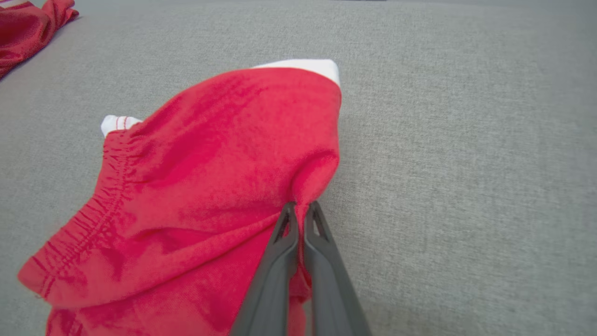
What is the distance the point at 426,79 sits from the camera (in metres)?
0.166

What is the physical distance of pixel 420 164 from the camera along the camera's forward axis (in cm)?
13.9

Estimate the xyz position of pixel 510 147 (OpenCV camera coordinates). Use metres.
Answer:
(0.129, -0.023, 0.136)

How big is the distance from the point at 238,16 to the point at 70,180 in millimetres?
220

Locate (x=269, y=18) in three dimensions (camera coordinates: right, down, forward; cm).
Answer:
(-2.9, -16.8, 22.9)

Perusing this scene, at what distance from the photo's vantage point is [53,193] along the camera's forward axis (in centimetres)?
17.5

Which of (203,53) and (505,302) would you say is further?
(203,53)

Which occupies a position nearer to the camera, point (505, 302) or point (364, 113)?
point (505, 302)

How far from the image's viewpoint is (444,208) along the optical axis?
12.8cm

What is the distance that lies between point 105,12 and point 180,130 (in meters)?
0.363

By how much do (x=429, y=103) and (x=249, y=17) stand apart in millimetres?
200

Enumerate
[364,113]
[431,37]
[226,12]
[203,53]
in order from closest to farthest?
[364,113], [431,37], [203,53], [226,12]

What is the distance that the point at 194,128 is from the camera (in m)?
0.118

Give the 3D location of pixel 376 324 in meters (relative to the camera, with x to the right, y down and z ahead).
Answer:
(0.038, 0.067, 0.111)

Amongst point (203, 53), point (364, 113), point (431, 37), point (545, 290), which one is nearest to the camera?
point (545, 290)

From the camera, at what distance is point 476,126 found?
14.5 centimetres

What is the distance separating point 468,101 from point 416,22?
0.097 meters

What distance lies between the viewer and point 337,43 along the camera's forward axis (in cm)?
19.6

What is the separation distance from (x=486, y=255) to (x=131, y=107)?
10.85 inches

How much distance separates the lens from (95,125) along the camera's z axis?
19.6 centimetres

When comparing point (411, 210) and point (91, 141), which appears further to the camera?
point (91, 141)

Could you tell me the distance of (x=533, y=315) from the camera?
0.104m

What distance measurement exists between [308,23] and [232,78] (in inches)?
5.91
